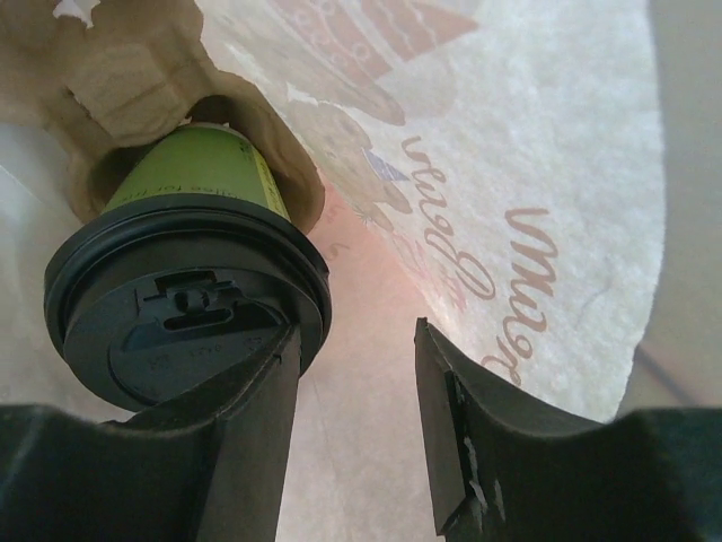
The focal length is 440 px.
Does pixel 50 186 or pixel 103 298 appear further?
pixel 50 186

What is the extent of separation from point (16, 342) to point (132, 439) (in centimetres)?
19.9

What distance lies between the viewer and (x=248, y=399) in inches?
3.29

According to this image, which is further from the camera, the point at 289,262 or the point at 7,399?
the point at 7,399

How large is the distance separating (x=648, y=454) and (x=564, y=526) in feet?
0.063

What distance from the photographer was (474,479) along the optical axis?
72mm

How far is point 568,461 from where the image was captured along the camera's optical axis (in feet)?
0.149

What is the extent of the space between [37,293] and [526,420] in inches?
8.60

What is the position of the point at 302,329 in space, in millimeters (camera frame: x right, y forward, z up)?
(-21, 157, -19)

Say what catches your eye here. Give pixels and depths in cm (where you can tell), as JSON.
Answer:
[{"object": "printed white paper bag", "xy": [531, 192]}, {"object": "brown cardboard carrier", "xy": [113, 90]}, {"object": "takeout coffee", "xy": [186, 296], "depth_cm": 13.5}]

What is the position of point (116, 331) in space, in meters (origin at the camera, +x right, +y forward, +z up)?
(-0.075, 0.135, -0.017)

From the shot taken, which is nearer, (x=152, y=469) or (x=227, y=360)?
(x=152, y=469)

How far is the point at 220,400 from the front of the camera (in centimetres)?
8.3

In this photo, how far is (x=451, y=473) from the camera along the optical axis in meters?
0.088

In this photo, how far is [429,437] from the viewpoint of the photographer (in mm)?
116

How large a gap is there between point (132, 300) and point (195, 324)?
21 mm

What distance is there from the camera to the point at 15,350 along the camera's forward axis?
193 millimetres

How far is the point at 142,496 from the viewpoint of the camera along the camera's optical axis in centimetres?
5.0
